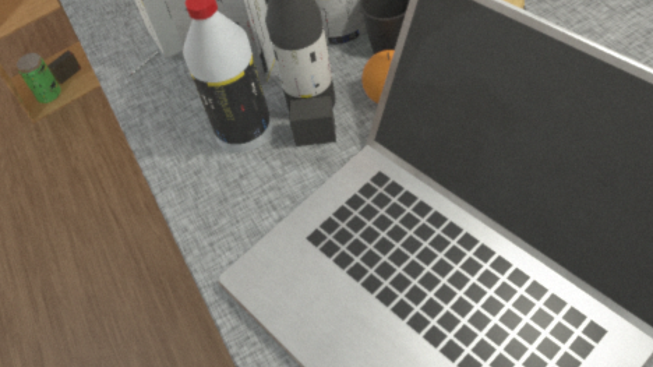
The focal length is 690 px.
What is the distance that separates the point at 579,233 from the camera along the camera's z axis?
2.076 feet

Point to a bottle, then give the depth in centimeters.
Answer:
(295,27), 70.6 centimeters

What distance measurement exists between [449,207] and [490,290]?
0.097 meters

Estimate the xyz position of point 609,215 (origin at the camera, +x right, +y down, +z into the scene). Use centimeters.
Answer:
(23.8, 2.6, 60.9)

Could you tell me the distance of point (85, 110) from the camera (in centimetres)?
208.1

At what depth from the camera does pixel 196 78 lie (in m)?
0.719

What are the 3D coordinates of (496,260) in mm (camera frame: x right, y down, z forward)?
(159, 71, 675)

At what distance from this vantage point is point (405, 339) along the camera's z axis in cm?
64.2

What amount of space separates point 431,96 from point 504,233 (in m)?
0.149

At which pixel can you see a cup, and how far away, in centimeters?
(384, 6), 85.1 centimeters

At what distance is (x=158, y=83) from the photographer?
0.893 metres

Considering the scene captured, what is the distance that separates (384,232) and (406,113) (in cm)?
12.5

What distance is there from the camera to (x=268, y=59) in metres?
0.862

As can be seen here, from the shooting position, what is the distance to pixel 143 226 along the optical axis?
180.4 centimetres

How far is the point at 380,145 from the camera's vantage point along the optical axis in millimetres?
762
